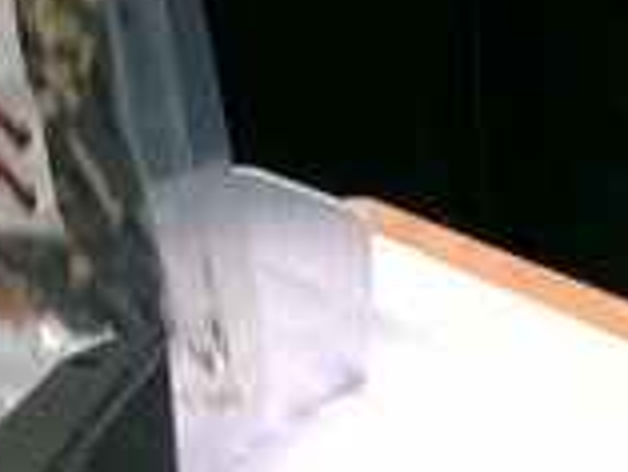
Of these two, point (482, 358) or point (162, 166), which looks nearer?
point (162, 166)

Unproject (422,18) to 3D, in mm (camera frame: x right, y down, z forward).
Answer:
(194, -379, 1557)

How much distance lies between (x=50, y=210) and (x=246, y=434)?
23.5 centimetres

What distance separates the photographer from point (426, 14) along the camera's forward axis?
1.554 metres

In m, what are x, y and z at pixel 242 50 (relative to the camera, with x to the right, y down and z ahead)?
(-0.113, -0.303, 1.488)

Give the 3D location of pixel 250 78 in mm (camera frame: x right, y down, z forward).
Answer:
(-103, -262, 1515)

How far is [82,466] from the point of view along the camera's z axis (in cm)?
7.4

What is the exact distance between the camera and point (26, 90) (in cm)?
21.2

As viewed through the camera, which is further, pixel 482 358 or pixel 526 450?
pixel 482 358

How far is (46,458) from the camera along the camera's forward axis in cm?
7.2

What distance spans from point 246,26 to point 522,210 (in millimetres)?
744

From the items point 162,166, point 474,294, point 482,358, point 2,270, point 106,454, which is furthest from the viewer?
point 474,294

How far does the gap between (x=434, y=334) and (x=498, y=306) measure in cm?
5.6

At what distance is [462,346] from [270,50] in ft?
3.575

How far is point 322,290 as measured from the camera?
0.460m

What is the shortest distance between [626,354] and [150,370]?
0.449 metres

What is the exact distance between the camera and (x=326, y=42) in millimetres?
1594

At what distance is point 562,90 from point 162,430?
178.9 cm

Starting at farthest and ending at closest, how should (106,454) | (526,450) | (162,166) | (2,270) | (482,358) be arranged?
(482,358), (526,450), (2,270), (162,166), (106,454)

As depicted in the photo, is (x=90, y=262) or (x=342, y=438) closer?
(x=90, y=262)

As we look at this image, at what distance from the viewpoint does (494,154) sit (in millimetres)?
1755

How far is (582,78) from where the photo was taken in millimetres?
1729

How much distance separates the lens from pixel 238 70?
1494 mm
